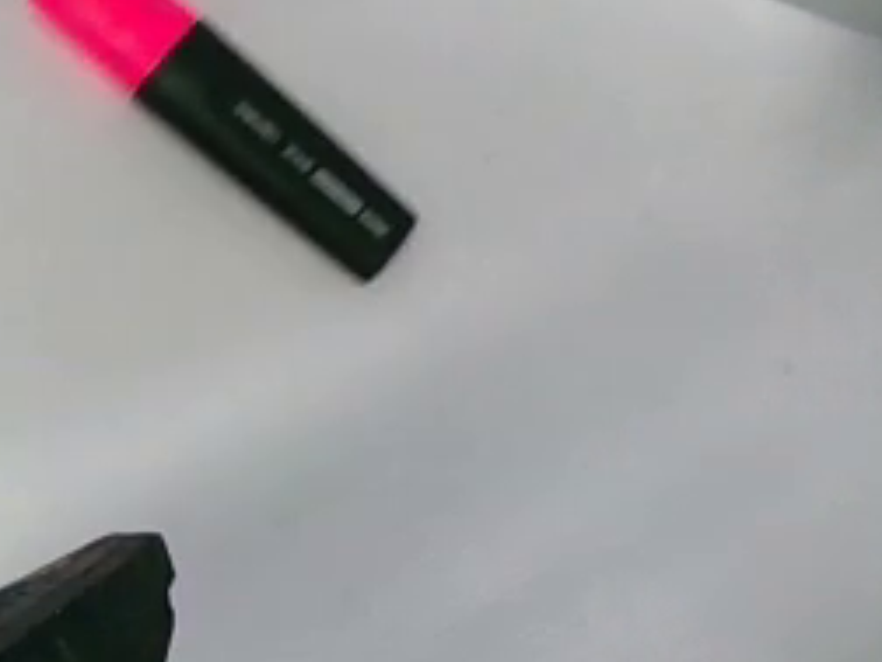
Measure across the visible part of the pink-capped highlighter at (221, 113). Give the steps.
True size ≈ 2.4 cm
Edges: (193, 145), (258, 72)
Size in pixels = √((258 − 193)² + (145 − 72)²) = 98 px
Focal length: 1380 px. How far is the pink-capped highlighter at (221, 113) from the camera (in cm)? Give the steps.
Depth = focal length × true size ÷ size in pixels = 1380 × 2.4 ÷ 98 = 33.8 cm
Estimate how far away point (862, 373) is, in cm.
42.6
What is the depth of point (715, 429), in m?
0.401
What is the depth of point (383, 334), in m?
0.361
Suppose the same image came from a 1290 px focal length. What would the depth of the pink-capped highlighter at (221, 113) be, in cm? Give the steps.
Depth = focal length × true size ÷ size in pixels = 1290 × 2.4 ÷ 98 = 31.6 cm
